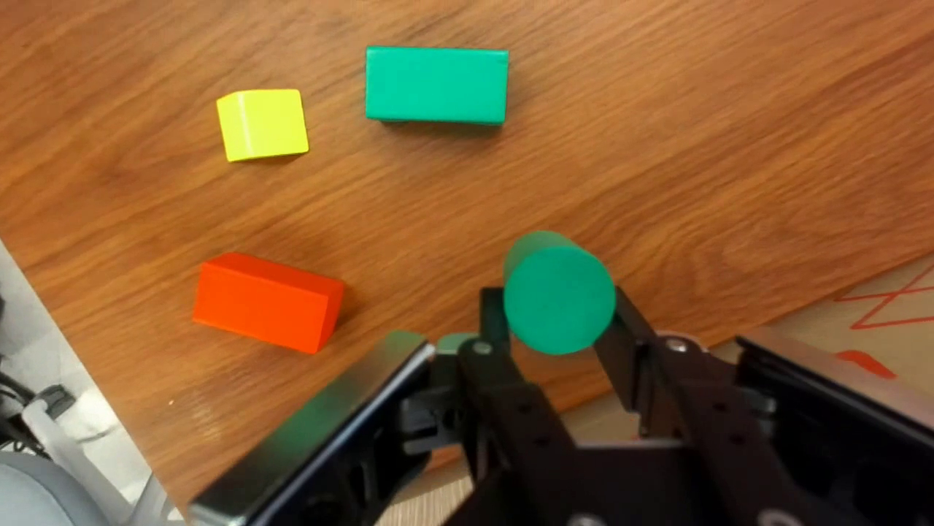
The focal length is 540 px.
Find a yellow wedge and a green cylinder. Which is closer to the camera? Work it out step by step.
Yellow wedge: pixel (263, 123), depth ~ 24.3 cm
Green cylinder: pixel (560, 299), depth ~ 14.8 cm
Compare the depths: 14.8 < 24.3
Closer: green cylinder
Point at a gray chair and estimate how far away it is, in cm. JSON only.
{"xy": [33, 485], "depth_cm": 71.0}
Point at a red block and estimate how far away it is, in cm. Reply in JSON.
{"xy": [255, 307], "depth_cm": 24.3}
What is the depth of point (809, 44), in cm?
23.8
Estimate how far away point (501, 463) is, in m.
0.089
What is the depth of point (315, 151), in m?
0.260
